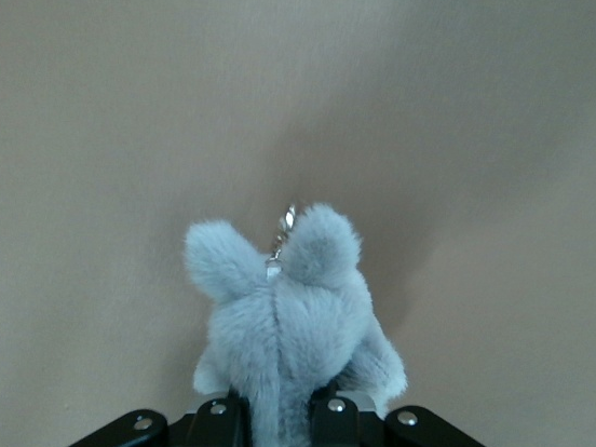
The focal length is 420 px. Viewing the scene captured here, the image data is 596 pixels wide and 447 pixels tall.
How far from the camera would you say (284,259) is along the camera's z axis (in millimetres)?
143

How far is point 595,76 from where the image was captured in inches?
7.28

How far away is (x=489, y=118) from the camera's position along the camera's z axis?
191 millimetres

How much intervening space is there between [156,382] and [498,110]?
224mm

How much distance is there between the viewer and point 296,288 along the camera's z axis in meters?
0.135

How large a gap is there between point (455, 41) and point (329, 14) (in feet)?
0.188

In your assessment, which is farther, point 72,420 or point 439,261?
point 72,420

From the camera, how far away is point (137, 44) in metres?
0.188

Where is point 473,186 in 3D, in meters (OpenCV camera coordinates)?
(0.086, -0.018, 0.200)

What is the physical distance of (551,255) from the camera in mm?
208

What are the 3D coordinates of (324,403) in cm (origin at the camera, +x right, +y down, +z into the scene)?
(0.8, 5.1, 11.8)

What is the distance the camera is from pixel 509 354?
22.3 cm

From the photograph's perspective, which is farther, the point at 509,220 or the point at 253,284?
the point at 509,220

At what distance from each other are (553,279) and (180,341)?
19.9 cm

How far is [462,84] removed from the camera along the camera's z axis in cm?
18.8

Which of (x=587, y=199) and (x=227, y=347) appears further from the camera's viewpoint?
(x=587, y=199)

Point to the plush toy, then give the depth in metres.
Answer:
(292, 306), 0.132 metres

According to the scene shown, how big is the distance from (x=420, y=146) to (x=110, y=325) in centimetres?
18.4
